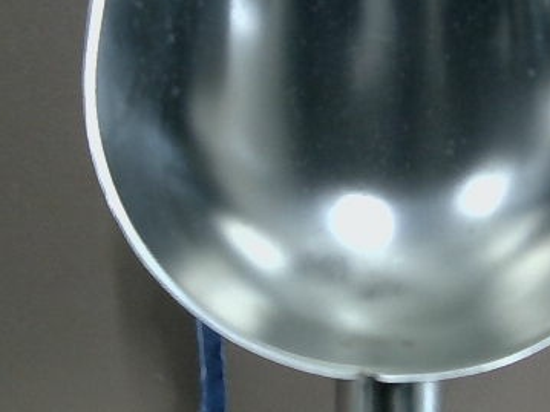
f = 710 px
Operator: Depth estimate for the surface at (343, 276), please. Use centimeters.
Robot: 11.6 cm
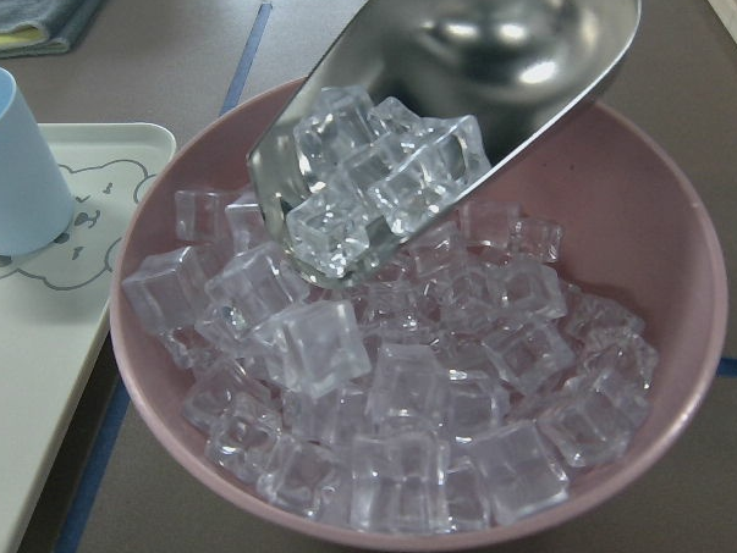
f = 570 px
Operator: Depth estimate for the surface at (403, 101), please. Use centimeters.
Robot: 21.2 cm
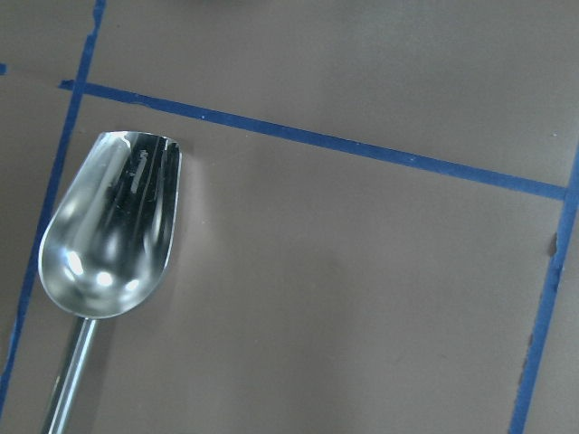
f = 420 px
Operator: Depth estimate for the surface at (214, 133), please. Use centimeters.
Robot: 34.2 cm
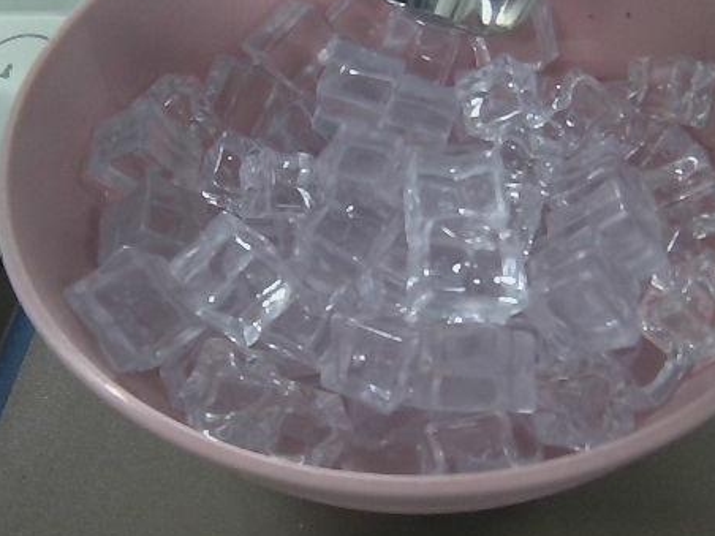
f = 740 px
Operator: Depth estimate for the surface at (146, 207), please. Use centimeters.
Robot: 19.7 cm
